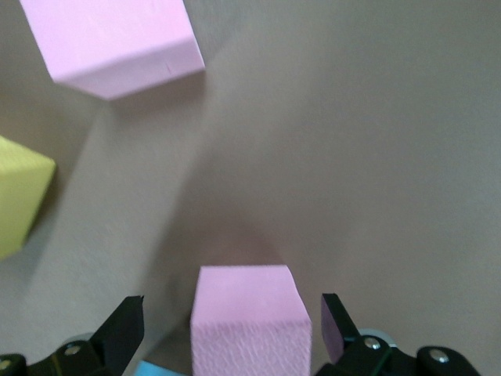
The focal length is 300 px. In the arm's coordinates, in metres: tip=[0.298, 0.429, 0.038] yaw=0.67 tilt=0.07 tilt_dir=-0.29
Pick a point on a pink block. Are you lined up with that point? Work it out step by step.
Pink block: pixel (250, 313)
Where the gripper would land: (232, 299)
Error right in the image: about 0.009 m
Error up in the image: about 0.003 m
Image right, in the arm's axes = (cos(yaw), sin(yaw)) = (cos(0.67), sin(0.67)) = (0.784, 0.621)
Image up, in the arm's axes = (-sin(yaw), cos(yaw)) = (-0.621, 0.784)
Move = error right * image right + error up * image up = 0.009 * (0.784, 0.621) + 0.003 * (-0.621, 0.784) = (0.005, 0.008) m
New position = tip + move = (0.298, 0.429) + (0.005, 0.008) = (0.303, 0.437) m
Distance to move = sqrt(0.005^2 + 0.008^2) = 0.009 m
Lined up (within 0.02 m)? 0.009 < 0.02, so yes
